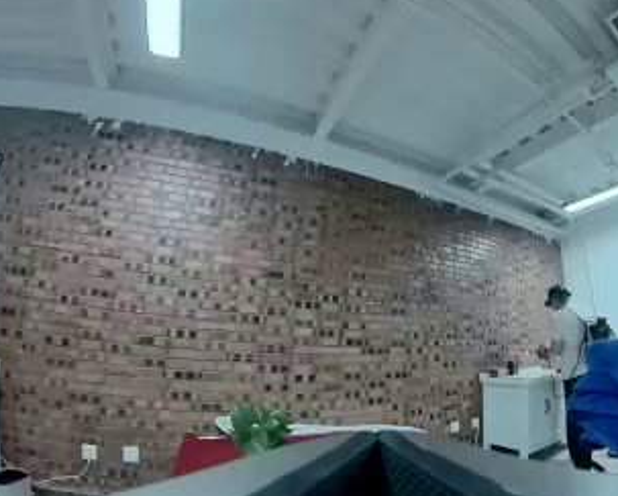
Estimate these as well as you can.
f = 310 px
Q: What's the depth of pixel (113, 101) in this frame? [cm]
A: Maybe 238.4 cm.
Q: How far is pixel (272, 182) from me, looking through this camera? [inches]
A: I'd say 102.0 in.
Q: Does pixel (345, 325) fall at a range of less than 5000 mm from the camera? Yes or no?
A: Yes.
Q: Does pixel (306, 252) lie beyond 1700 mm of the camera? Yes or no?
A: Yes.
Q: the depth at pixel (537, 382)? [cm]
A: The camera is 222.5 cm from pixel (537, 382).
